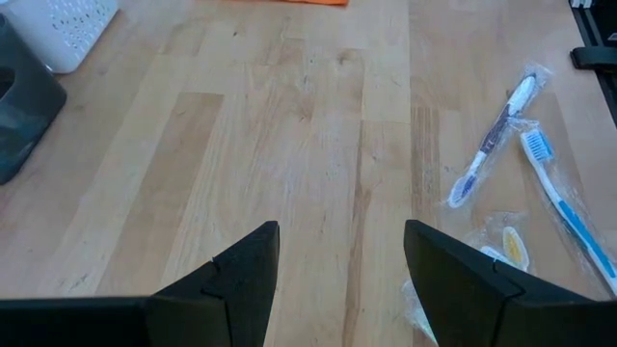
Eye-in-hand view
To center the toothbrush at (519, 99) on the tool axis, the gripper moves 7.3in right and 0.9in up.
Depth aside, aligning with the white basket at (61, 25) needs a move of 10.3in left and 3.6in up.
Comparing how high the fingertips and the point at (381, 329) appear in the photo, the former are higher.
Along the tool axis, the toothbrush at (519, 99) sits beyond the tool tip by 8.1in.
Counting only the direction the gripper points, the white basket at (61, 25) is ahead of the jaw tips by 9.6in.
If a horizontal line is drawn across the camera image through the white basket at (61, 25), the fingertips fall below it.
